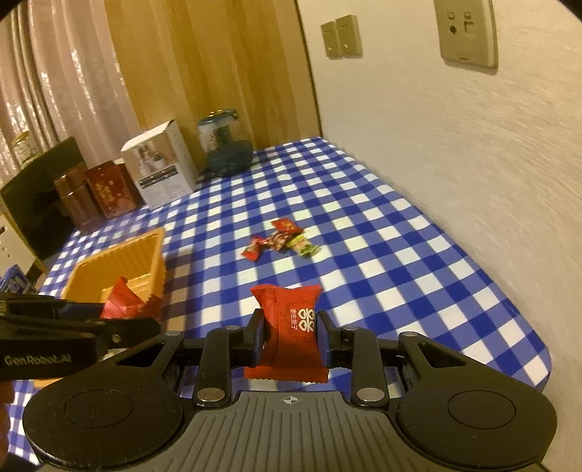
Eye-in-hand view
**What's the distance to the surface at (98,346) from the camera position (centimetres)? Round it. Just the number.**
10

**In this picture, how far from the camera is the surface at (136,212) (centimetres)? Round it. Just the number.**
66

**Tell which is farther away: the surface at (226,142) or the surface at (377,33).**
surface at (226,142)

**Compute the depth of the surface at (358,278) in camera coordinates. I need it in centimetres. Round it. Just the number.**
34

**Estimate depth: the surface at (439,43). I need it in centimetres. Round it. Just the number.**
21

**depth from camera for the surface at (497,300)
I need it in centimetres. Round it. Just the number.**
25

